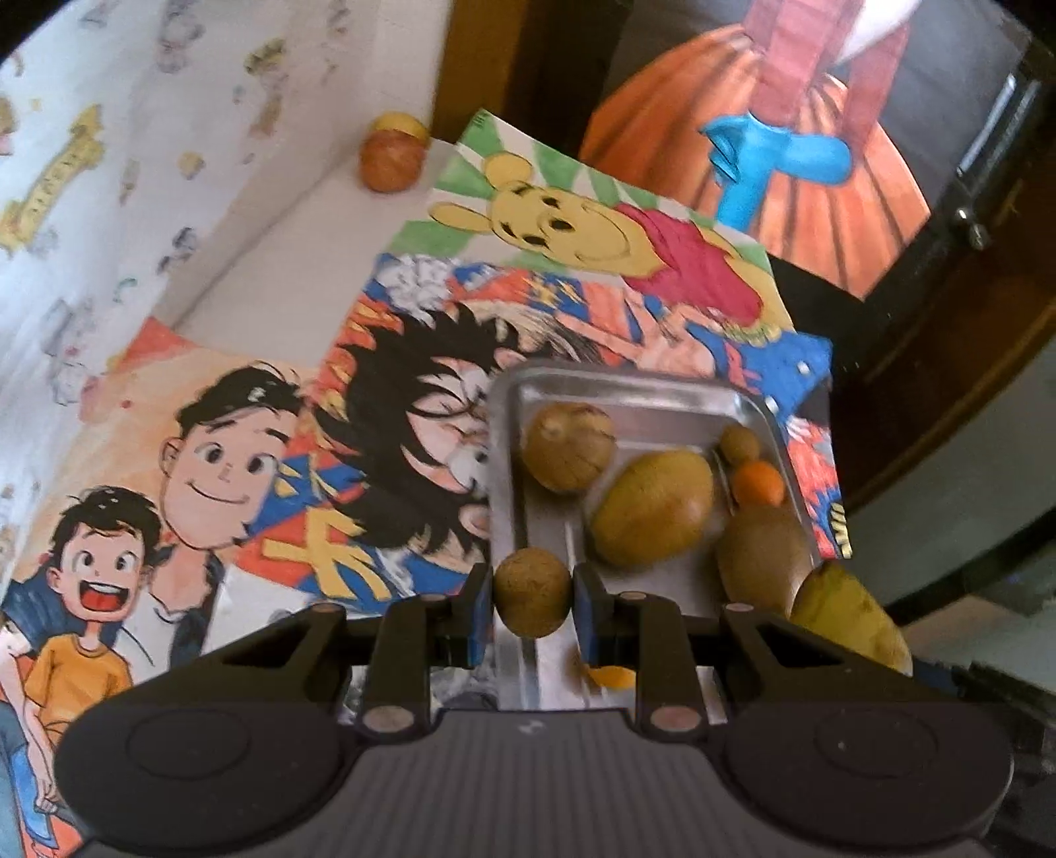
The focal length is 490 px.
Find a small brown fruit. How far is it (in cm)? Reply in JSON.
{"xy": [531, 592], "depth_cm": 13.5}
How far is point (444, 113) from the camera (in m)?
0.431
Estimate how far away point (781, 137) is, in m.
0.543
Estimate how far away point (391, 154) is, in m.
0.359
